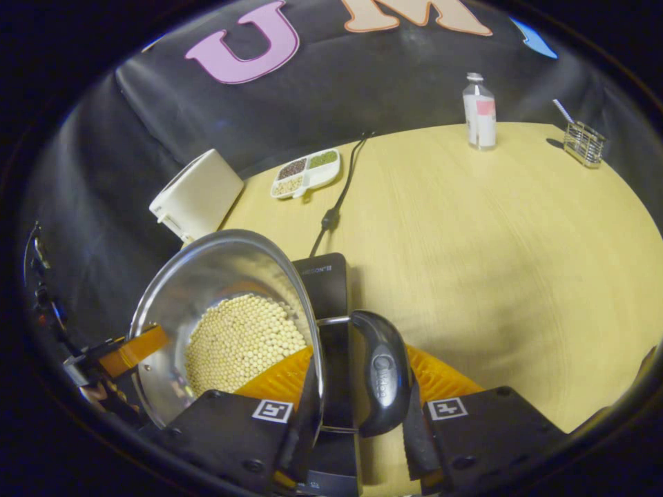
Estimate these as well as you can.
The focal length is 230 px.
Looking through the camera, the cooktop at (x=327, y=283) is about 20.9 cm away.
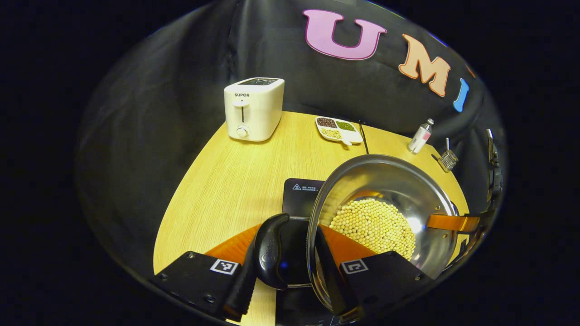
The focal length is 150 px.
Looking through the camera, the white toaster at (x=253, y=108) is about 30.0 cm away.
